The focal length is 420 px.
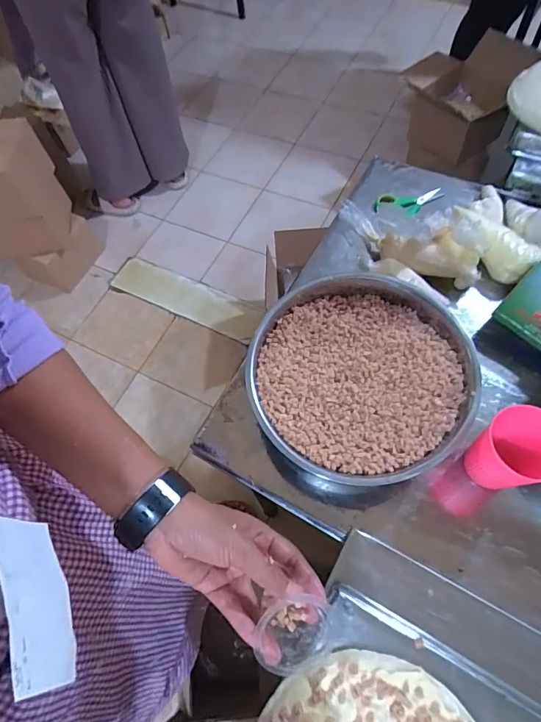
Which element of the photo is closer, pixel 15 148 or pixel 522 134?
pixel 522 134

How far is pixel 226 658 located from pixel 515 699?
0.60 m

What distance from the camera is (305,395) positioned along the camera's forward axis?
1.642 feet

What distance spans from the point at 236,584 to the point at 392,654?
0.15 m

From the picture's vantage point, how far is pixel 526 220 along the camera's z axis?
0.61m

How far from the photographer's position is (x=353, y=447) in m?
0.46

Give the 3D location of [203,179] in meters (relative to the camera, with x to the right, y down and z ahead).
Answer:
(-0.280, -0.754, 1.757)

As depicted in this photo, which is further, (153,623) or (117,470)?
(153,623)

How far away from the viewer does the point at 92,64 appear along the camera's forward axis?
130.9 cm

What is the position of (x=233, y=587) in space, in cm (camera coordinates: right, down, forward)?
(-3.0, 18.5, 34.6)

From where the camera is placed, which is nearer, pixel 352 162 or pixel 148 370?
pixel 148 370

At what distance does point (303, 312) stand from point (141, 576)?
0.35 metres

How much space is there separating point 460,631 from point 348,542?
0.12 meters

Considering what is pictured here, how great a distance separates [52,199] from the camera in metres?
1.29

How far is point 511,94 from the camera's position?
0.67 m

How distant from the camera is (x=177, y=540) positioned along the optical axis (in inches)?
12.36

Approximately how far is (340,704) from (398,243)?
0.53 metres

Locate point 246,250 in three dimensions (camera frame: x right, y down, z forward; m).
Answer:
(-0.090, -0.417, 1.593)

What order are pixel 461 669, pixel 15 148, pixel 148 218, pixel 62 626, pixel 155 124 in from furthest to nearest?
pixel 148 218, pixel 155 124, pixel 15 148, pixel 461 669, pixel 62 626

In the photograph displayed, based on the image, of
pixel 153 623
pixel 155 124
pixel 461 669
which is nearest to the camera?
pixel 461 669

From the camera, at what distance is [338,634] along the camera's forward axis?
0.37m

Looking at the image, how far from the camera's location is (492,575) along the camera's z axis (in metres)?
0.46

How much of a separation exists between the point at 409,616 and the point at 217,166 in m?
1.78
